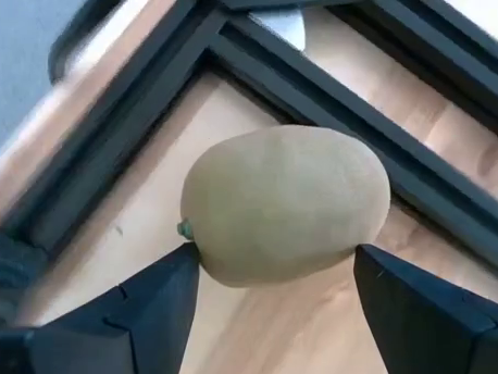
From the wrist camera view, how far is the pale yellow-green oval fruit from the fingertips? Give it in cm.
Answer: 2.4
